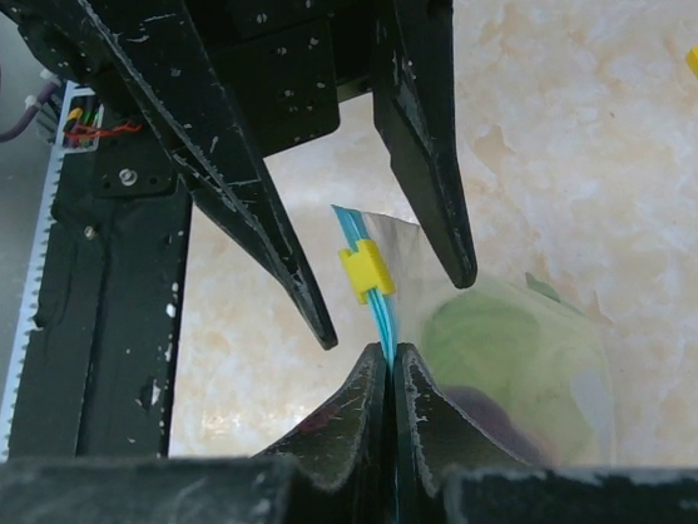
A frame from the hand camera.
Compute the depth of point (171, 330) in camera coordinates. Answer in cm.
Roughly 42.4cm.
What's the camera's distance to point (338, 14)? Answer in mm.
Roughly 169mm.
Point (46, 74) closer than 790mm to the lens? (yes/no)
Yes.
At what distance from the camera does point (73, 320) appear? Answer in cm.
Roughly 43.8cm.
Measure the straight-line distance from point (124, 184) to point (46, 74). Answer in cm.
Roughly 15.2cm.
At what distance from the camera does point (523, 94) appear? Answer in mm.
Roughly 429mm.
